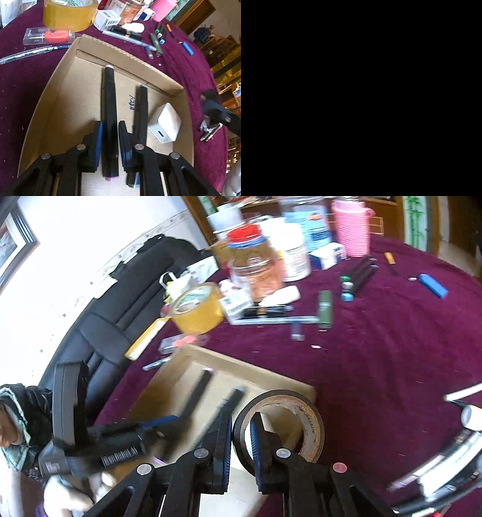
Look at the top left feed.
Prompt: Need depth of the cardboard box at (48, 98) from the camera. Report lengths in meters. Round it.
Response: 0.10 meters.

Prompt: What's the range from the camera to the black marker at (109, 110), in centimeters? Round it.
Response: 13 centimeters.

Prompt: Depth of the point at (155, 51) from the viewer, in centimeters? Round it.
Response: 27 centimeters.

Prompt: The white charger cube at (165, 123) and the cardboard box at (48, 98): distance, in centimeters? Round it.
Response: 15 centimeters.

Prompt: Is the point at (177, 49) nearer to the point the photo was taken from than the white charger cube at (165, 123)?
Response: No.

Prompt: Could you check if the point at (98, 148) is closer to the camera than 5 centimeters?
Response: No.

